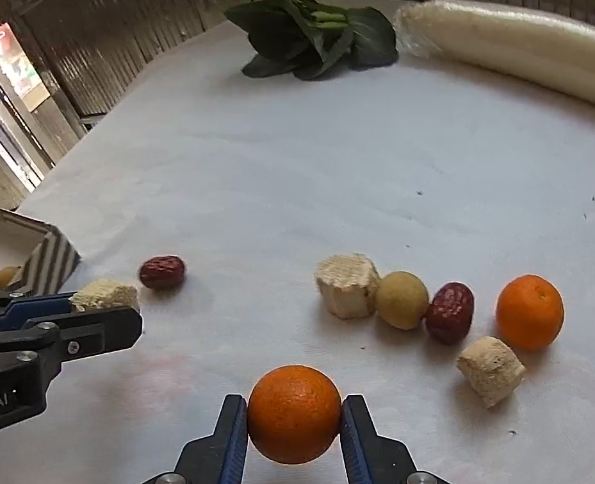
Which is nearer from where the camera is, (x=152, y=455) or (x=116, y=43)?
(x=152, y=455)

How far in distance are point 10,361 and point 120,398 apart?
0.102 m

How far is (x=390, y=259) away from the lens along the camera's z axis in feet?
0.648

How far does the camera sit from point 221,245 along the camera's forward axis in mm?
232

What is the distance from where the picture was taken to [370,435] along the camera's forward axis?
0.302 feet

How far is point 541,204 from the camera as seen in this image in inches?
7.85

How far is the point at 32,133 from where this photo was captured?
163.3 cm

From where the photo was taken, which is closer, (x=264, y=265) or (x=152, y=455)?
(x=152, y=455)

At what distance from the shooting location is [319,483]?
13.4 centimetres

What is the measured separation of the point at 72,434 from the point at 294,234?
167 millimetres

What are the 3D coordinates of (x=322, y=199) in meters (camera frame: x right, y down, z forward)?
(0.015, -0.026, 0.237)

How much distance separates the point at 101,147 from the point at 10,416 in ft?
1.160

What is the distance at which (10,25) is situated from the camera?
80.3 cm

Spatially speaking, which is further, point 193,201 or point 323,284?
point 193,201

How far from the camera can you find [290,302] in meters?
0.194

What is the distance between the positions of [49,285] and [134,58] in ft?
2.451

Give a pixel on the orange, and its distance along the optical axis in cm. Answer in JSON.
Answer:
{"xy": [294, 415], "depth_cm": 10.7}

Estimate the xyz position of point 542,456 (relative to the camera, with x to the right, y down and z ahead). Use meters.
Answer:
(0.100, 0.080, 0.118)
